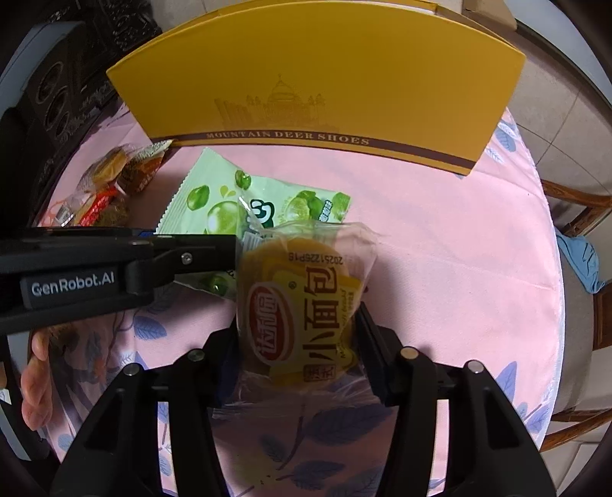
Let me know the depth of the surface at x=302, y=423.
4.1 inches

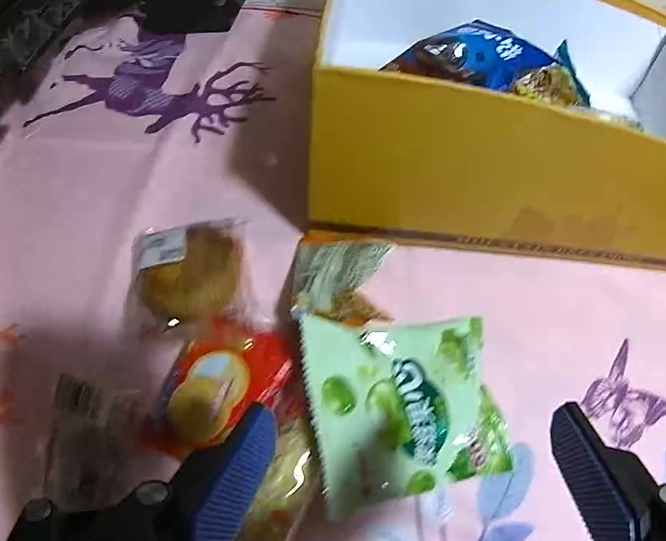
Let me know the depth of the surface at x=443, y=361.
8.2 inches

